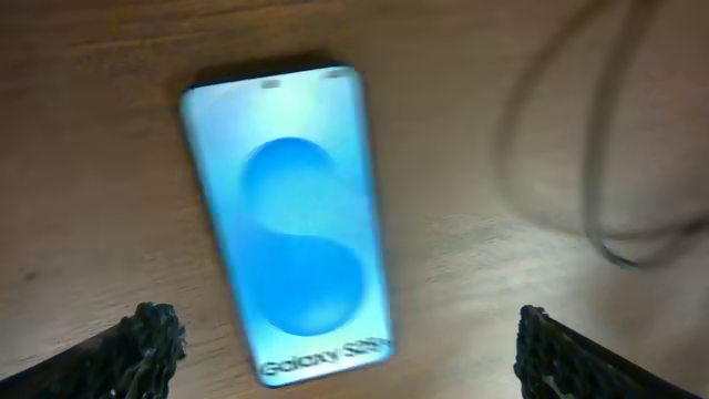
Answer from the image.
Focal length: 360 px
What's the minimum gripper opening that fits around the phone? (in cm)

7.5 cm

